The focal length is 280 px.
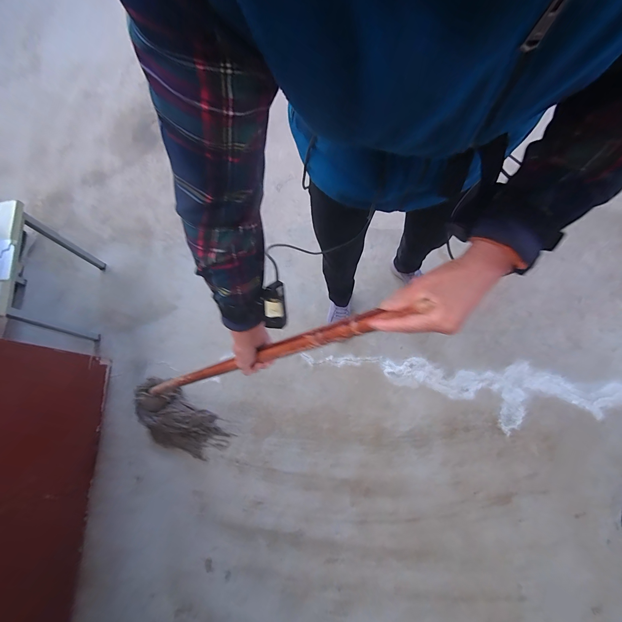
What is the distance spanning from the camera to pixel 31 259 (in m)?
1.301

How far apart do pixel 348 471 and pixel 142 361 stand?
2.953 feet

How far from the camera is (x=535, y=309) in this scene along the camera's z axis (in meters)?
1.159

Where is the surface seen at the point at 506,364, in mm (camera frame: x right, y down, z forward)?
(759, 206, 1103)

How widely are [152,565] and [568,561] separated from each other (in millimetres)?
1323

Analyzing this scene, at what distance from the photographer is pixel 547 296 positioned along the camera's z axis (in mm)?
1168

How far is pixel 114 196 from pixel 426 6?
175.3cm

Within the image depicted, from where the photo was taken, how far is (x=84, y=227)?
1.399 meters

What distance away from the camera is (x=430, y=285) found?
0.305 meters

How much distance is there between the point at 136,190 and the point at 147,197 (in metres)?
0.093

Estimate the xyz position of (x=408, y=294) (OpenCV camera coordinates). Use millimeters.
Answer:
(107, -18, 313)

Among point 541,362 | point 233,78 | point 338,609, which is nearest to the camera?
point 233,78

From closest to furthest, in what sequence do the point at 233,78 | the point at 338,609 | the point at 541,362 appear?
the point at 233,78
the point at 338,609
the point at 541,362

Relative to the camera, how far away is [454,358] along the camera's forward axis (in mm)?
1122

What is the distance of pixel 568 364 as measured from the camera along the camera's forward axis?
42.01 inches

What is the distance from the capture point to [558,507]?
36.57 inches

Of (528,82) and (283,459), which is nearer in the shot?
(528,82)

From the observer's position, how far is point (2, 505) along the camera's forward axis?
73.1 cm

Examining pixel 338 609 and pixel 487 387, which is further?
pixel 487 387

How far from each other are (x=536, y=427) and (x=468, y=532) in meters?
0.428

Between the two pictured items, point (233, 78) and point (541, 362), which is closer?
point (233, 78)

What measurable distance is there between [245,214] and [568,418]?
1.309 metres

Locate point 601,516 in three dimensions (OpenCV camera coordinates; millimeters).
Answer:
(938, 664, 919)
